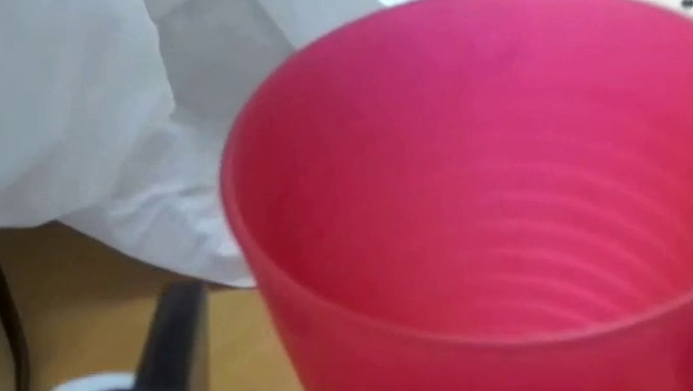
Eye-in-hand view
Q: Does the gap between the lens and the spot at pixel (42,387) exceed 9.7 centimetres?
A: yes
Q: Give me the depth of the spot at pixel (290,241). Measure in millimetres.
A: roughly 148 millimetres
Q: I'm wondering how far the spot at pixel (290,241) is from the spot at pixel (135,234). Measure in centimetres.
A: roughly 9.7 centimetres
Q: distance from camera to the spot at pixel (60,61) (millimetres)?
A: roughly 214 millimetres
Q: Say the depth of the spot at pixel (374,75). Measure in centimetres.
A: roughly 15.4 centimetres
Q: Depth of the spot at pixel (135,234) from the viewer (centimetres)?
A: roughly 23.5 centimetres
